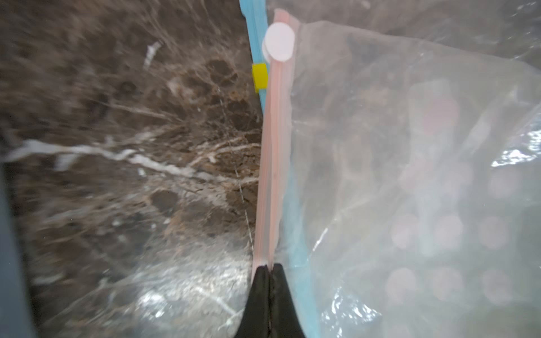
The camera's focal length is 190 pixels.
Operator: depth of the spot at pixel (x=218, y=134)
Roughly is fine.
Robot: ~122 millimeters.
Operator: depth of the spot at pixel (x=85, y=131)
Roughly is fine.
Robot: ~111 millimeters.
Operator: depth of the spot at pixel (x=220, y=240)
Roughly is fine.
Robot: ~127 millimeters.
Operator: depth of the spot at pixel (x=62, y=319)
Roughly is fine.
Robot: ~117 millimeters.
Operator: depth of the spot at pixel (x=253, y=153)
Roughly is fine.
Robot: ~126 millimeters.
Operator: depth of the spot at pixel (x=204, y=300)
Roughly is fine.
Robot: ~129 millimeters.
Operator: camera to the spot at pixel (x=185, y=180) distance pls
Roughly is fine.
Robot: ~121 millimeters.
